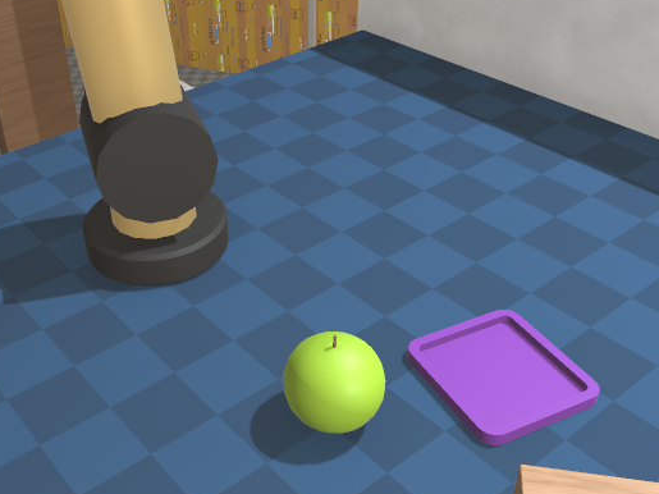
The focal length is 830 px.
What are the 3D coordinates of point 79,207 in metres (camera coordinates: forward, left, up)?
(0.846, 0.261, 0.041)

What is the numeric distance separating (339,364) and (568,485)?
158 mm

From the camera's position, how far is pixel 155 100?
0.669 metres

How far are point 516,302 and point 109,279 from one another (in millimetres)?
361

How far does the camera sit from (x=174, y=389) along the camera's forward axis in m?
0.637

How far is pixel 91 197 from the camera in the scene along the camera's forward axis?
2.830 ft

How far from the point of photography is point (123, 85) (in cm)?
65.1

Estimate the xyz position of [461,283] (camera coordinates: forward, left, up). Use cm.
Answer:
(75.4, -11.6, -3.2)

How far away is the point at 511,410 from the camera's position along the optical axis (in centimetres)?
62.7

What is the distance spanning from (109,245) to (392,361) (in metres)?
0.271

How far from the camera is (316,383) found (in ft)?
1.865

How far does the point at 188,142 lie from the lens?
0.681 m

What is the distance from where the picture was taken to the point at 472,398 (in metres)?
0.635

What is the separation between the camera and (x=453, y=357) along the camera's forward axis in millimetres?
671

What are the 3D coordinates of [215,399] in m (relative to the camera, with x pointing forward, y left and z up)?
(0.629, 0.087, -0.116)
